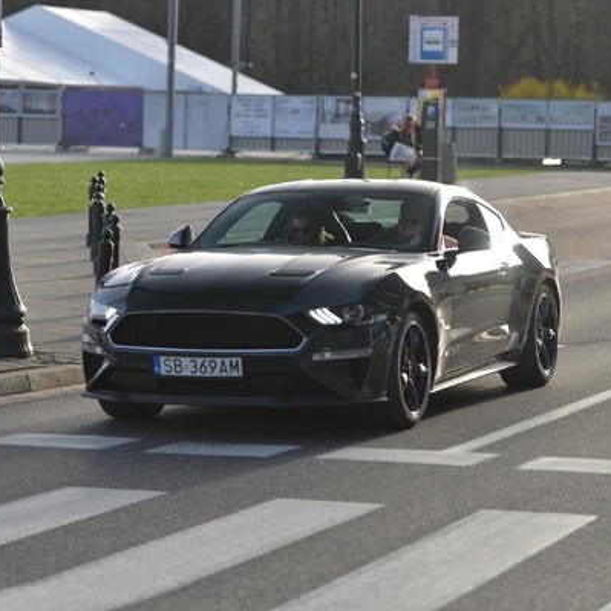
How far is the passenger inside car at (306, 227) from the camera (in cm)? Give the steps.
Edge pixels: (289, 237), (328, 237)
Physical size ≈ 22.6 cm
Apparent size = 328 - 289 = 39 px
Focal length ≈ 1790 px
Distance from the camera = focal length · physical size / apparent size = 1790 · 22.6 / 39 = 1037.3 cm
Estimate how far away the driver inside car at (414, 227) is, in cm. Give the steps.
Edge pixels: (404, 200), (451, 248)
Physical size ≈ 39.7 cm
Apparent size = √((451 - 404)² + (248 - 200)²) = 67 px
Distance from the camera = focal length · physical size / apparent size = 1790 · 39.7 / 67 = 1060.6 cm
